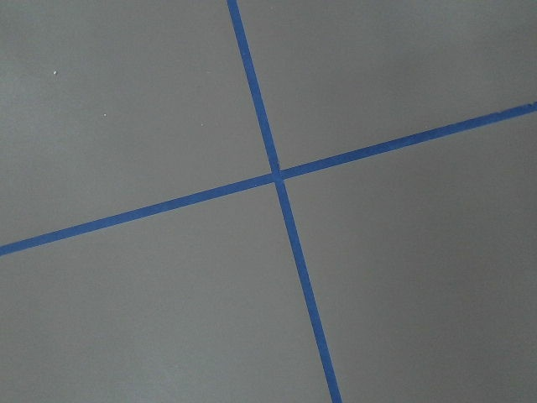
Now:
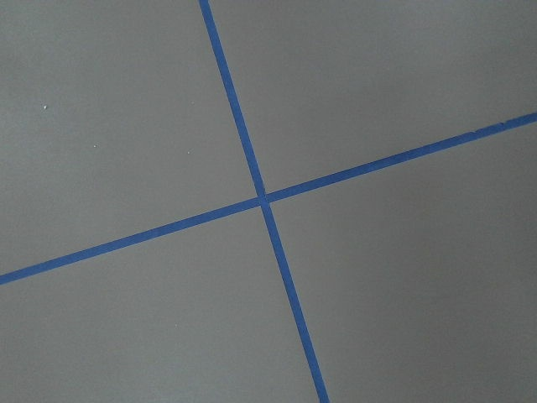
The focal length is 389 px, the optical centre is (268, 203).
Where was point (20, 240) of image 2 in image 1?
[26, 209]
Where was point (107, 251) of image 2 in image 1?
[115, 224]
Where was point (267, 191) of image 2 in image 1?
[281, 168]
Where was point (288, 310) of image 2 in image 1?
[299, 290]
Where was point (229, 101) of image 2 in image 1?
[246, 72]
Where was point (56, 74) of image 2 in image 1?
[67, 39]
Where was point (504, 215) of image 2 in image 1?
[527, 200]
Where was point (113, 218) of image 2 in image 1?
[122, 190]
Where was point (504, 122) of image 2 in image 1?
[531, 104]
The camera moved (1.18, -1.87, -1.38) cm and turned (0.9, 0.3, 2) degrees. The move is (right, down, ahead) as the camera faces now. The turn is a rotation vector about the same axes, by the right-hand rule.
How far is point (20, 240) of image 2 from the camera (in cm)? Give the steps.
Same point in image 1: (26, 209)
Lens distortion: small
Without the rotation = (26, 209) rotated by (-0.9, -0.3, -2) degrees = (24, 224)
Disparity in y = 224 - 240 = -16 px
Pixels from centre = 224 - 203 = 21 px
Depth = (focal length · move down - pixels from centre · move ahead) / disparity = (389 · (-1.87) - 21 · (-1.38)) / (-16) = (-727.43 - (-28.98)) / (-16) = -698.45 / (-16) = 43.7 cm
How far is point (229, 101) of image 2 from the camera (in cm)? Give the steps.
Same point in image 1: (246, 72)
Lens distortion: small
Without the rotation = (246, 72) rotated by (-0.9, -0.3, -2) degrees = (240, 80)
Disparity in y = 80 - 101 = -21 px
Pixels from centre = 80 - 203 = -123 px
Depth = (focal length · move down - pixels from centre · move ahead) / disparity = (389 · (-1.87) - (-123) · (-1.38)) / (-21) = (-727.43 - 169.74) / (-21) = -897.17 / (-21) = 42.7 cm
